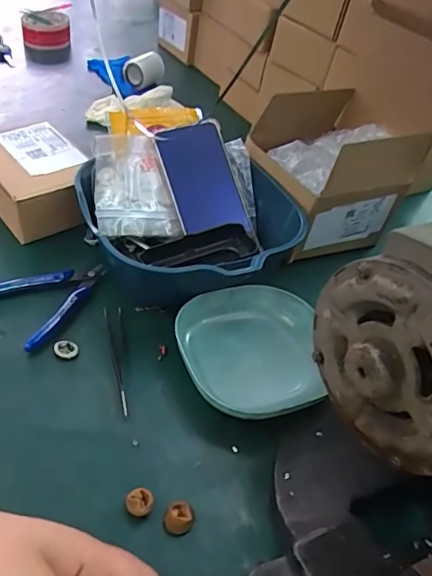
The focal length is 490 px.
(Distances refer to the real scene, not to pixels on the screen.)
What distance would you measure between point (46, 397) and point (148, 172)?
0.841ft

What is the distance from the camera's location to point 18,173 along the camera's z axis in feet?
1.72

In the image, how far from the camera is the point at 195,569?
1.042ft

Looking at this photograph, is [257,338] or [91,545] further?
[257,338]

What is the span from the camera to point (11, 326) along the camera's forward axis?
43.1cm

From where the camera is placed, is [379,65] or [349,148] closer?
[349,148]

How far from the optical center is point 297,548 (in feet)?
1.01

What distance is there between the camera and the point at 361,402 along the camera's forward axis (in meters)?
0.34

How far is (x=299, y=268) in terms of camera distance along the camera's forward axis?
0.55 meters

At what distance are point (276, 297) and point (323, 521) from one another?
0.21 m

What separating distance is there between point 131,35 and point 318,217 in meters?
0.82

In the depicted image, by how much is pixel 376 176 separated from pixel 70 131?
42.9cm

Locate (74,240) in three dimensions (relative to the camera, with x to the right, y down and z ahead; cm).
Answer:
(-16.0, -5.3, 53.7)

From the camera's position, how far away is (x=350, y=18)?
57.1cm

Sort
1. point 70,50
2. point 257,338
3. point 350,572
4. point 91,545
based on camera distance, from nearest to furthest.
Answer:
point 91,545 < point 350,572 < point 257,338 < point 70,50

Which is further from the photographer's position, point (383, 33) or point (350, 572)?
point (383, 33)

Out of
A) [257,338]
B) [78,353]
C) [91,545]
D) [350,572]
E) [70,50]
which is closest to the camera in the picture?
[91,545]

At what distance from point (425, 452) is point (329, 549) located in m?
0.08

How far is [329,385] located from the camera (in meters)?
0.36

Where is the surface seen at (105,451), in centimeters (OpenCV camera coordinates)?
(-8.4, 12.4, 36.2)

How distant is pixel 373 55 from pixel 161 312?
0.35 meters

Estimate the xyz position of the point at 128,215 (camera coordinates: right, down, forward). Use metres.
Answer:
(-0.090, -0.074, 0.496)

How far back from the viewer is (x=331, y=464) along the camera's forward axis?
36.8 centimetres
